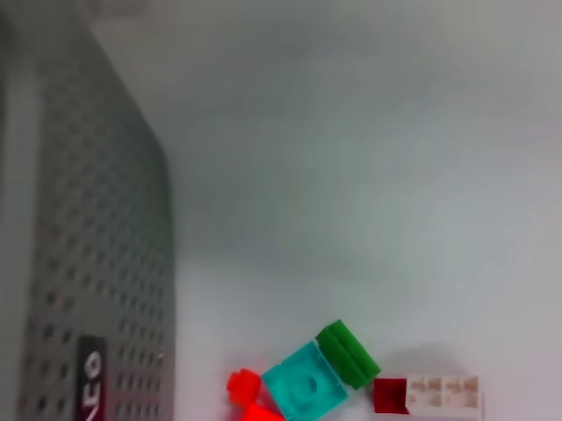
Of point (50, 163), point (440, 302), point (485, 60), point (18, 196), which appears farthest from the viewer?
point (485, 60)

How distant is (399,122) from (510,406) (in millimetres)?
154

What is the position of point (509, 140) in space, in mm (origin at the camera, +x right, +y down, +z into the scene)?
(125, -39, 288)

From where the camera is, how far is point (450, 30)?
1.032 feet

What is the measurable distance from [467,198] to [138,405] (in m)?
0.188

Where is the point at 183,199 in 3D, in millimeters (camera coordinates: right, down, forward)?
(-52, -8, 300)

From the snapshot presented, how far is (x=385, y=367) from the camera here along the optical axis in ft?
0.856

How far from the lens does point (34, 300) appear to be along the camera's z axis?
0.485 feet

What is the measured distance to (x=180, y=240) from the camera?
0.293m

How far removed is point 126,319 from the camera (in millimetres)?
208

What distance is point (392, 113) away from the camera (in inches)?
11.88

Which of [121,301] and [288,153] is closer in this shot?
[121,301]

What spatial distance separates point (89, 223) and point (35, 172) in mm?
48

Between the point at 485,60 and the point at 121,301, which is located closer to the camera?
the point at 121,301

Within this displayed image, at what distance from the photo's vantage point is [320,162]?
0.977 ft

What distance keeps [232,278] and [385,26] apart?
0.573ft

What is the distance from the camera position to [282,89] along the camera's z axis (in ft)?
1.035

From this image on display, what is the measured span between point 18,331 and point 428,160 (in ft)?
0.735

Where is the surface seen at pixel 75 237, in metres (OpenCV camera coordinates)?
(-0.065, 0.008, 0.175)

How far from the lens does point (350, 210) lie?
287mm

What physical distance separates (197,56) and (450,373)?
0.752 feet

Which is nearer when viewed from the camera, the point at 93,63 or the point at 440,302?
the point at 93,63

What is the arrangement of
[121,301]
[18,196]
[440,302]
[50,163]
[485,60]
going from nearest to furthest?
[18,196] < [50,163] < [121,301] < [440,302] < [485,60]
